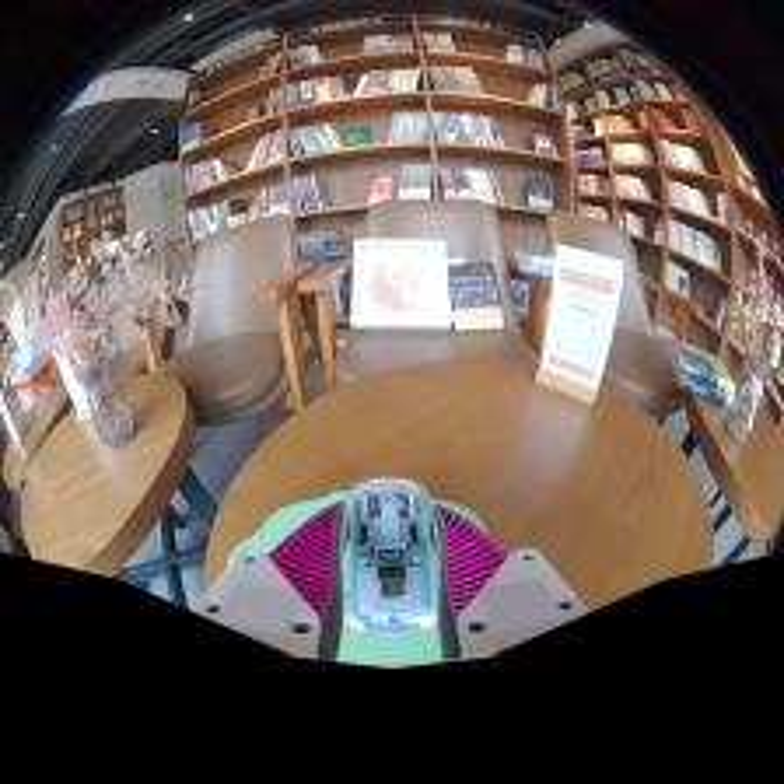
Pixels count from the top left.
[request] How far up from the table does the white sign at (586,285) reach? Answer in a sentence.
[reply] Its top is 21.2 centimetres up.
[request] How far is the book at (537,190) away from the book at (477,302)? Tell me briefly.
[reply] Around 136.8 centimetres.
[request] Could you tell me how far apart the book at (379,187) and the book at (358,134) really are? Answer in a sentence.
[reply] I'd say 42.2 centimetres.
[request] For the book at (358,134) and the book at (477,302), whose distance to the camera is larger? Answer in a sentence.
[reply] The book at (358,134) lies farther out.
